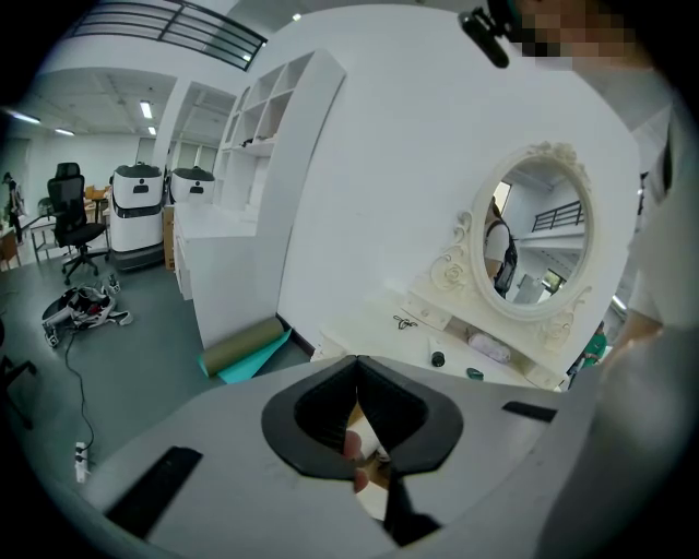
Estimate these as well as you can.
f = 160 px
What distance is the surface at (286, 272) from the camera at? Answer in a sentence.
The camera is separated from the surface at (286, 272) by 1078 mm.
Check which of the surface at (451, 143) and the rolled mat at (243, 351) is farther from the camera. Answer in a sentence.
Between the surface at (451, 143) and the rolled mat at (243, 351), the object deeper in the scene is the rolled mat at (243, 351).
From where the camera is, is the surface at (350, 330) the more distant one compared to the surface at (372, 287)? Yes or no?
No
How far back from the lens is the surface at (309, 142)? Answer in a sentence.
The picture puts the surface at (309, 142) at a depth of 765 mm.
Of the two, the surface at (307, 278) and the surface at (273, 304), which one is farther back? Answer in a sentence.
Given the surface at (307, 278) and the surface at (273, 304), the farther one from the lens is the surface at (273, 304).
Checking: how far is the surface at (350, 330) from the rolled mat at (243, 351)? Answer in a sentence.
From the surface at (350, 330) to the rolled mat at (243, 351) it is 875 mm.
